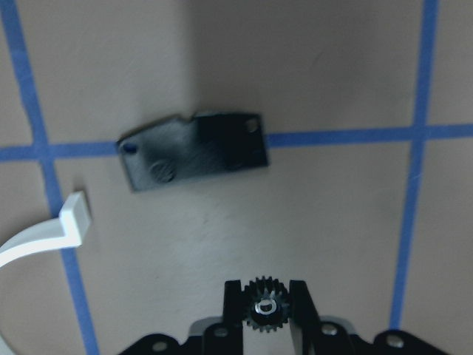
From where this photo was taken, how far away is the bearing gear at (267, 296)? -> Close to 143 mm.
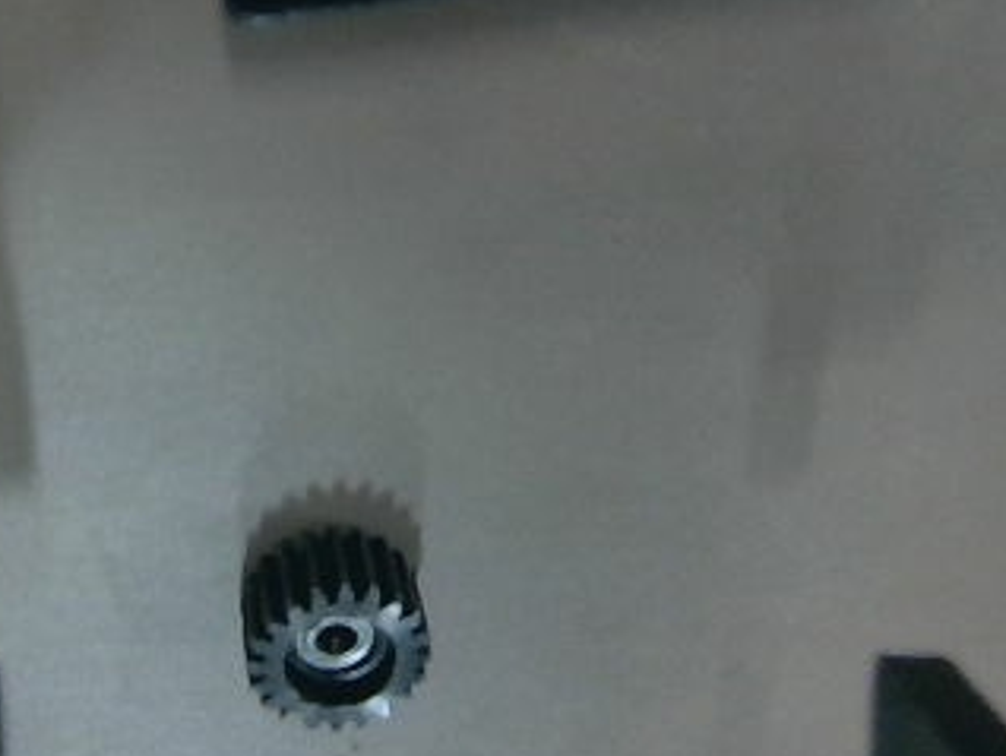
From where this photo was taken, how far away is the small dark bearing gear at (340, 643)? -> Close to 170 mm.
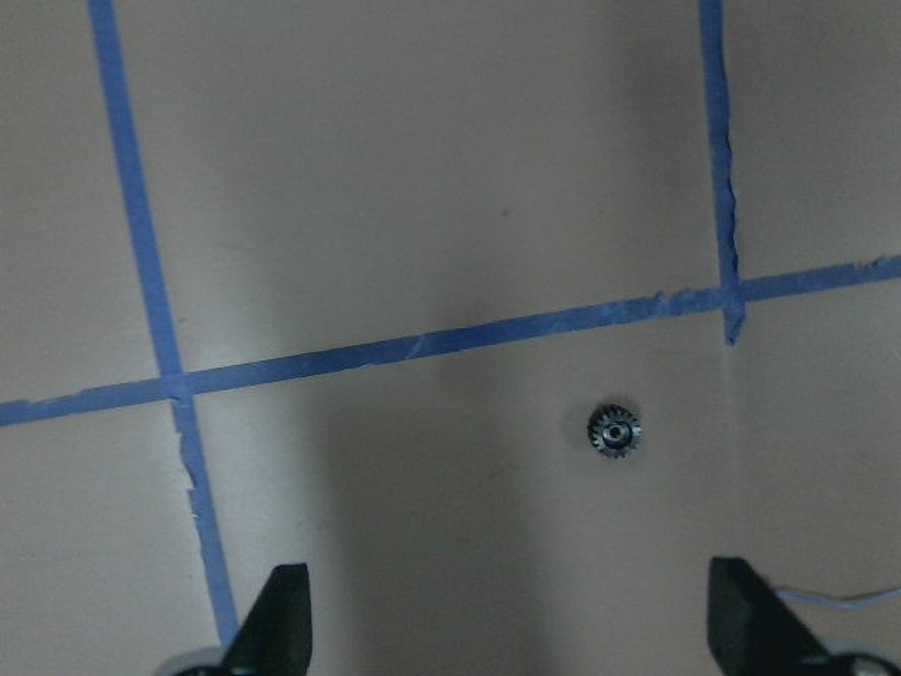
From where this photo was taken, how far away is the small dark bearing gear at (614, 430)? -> Close to 286 mm.
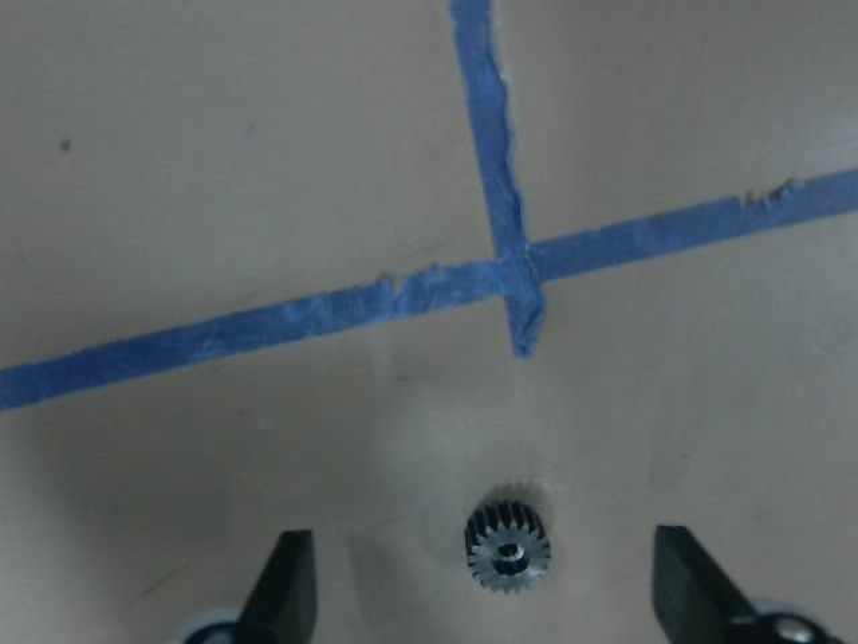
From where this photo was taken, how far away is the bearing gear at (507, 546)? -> Close to 162 mm.
